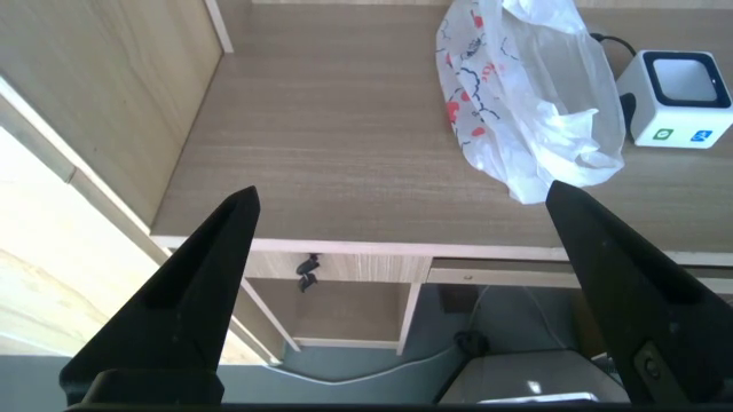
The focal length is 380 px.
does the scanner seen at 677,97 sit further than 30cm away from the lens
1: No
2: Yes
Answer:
2: Yes
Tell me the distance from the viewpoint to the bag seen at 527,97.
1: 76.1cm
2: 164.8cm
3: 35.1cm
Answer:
3: 35.1cm
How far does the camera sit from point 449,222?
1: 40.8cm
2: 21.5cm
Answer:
1: 40.8cm
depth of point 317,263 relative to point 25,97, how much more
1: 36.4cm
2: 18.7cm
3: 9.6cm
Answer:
2: 18.7cm
